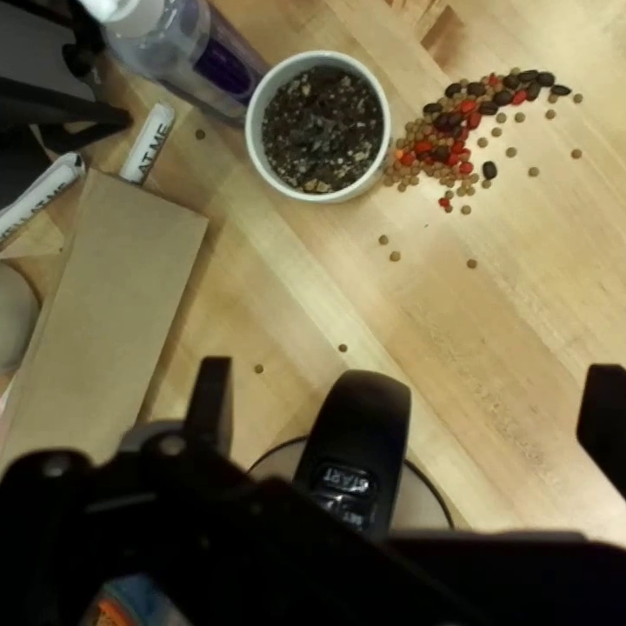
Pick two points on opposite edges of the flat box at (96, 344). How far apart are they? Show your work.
Physical size ~ 8.5 cm
Edge pixels: (38, 323), (156, 367)
Size in pixels = sqrt((156 - 38)**2 + (367 - 323)**2) = 126 px
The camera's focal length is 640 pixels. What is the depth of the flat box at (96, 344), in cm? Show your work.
Depth = focal length * physical size / size in pixels = 640 * 8.5 / 126 = 43.2 cm
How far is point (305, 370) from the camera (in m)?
0.423
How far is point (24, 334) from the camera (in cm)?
43.2
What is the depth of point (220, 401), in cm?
13.0
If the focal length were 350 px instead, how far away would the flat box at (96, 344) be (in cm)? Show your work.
Depth = focal length * physical size / size in pixels = 350 * 8.5 / 126 = 23.6 cm
